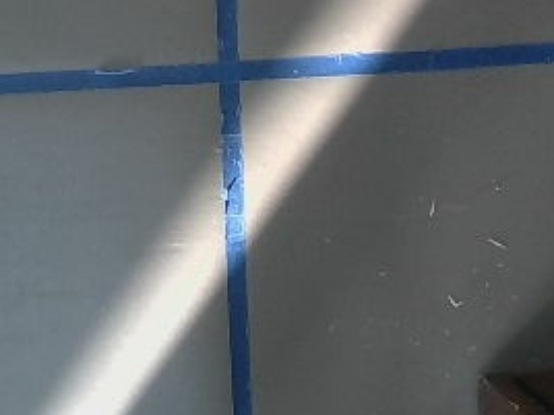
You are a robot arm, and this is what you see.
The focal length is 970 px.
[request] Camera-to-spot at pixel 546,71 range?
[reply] 19.1 in
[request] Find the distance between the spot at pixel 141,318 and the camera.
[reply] 18.9 in
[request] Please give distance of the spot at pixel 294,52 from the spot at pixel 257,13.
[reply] 1.0 in
